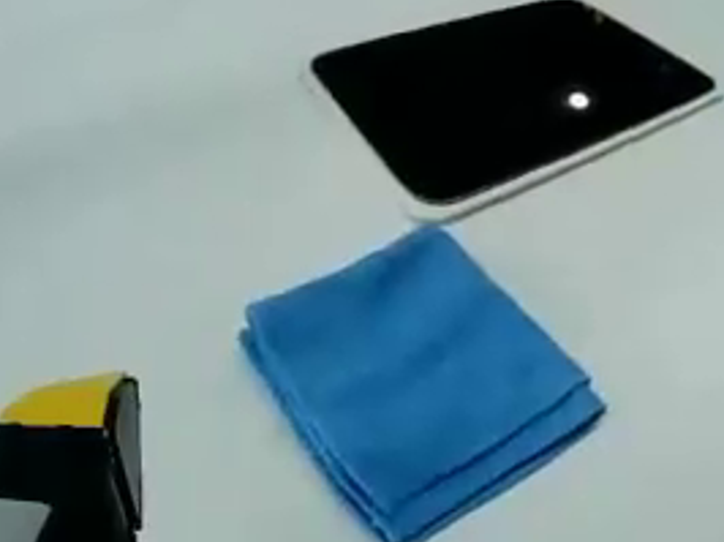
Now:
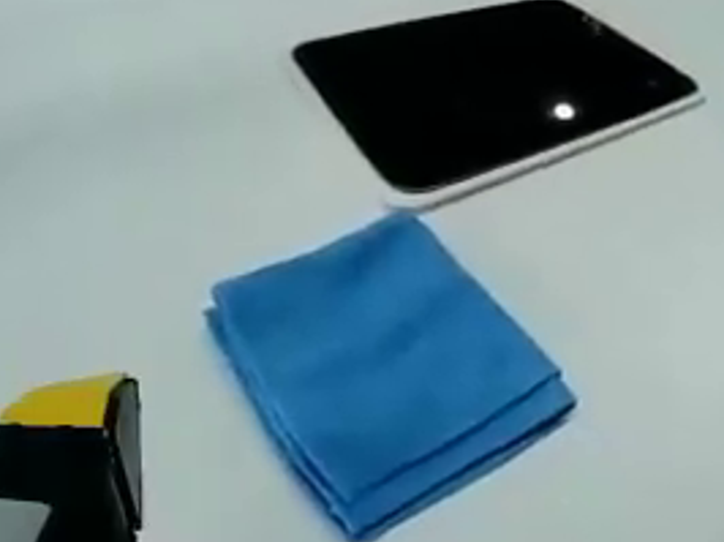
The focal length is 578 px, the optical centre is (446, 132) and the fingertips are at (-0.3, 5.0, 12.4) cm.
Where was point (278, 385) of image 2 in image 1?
[316, 404]
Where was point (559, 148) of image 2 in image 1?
[581, 152]
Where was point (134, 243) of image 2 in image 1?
[161, 265]
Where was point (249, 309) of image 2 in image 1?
[283, 329]
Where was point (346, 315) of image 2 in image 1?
[378, 332]
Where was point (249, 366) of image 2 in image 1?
[286, 386]
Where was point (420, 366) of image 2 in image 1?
[451, 379]
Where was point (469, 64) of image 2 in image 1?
[487, 69]
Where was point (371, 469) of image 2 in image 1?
[408, 482]
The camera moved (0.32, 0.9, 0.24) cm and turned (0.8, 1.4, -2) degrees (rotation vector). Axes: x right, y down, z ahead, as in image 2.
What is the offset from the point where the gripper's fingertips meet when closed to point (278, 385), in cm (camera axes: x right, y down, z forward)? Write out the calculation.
Same point in image 1: (316, 404)
Lens distortion: significant, but it mostly cancels in the depth
With the camera's turn undone = (316, 404) rotated by (-0.8, -1.4, 2) degrees = (290, 411)
Shift in y = 411 - 385 = 26 px
Pixels from centre = 411 - 132 = 279 px
Depth = (focal length * move down - pixels from centre * move ahead) / shift = (578 * 0.9 - 279 * 0.24) / 26 = (520.2 - 66.96) / 26 = 453.24 / 26 = 17.4 cm
Right of the camera: about -5.6 cm
Down from the camera: about 8.5 cm
Offset = (right, down, depth) - fingertips = (-5.6, 8.5, 17.4) - (-0.3, 5.0, 12.4) = (-5.3, 3.5, 5.0) cm
Would the fingertips close on that exact spot? no
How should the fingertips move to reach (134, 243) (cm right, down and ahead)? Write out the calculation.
Same point in image 1: (161, 265)
Lens distortion: significant, but it mostly cancels in the depth
With the camera's turn undone = (161, 265) rotated by (-0.8, -1.4, 2) degrees = (138, 265)
Shift in y = 265 - 243 = 22 px
Pixels from centre = 265 - 132 = 133 px
Depth = (focal length * move down - pixels from centre * move ahead) / shift = (578 * 0.9 - 133 * 0.24) / 22 = (520.2 - 31.92) / 22 = 488.28 / 22 = 22.2 cm
Right of the camera: about -13.6 cm
Down from the camera: about 4.9 cm
Offset = (right, down, depth) - fingertips = (-13.6, 4.9, 22.2) - (-0.3, 5.0, 12.4) = (-13.3, -0.1, 9.8) cm
Would the fingertips close on that exact spot? no
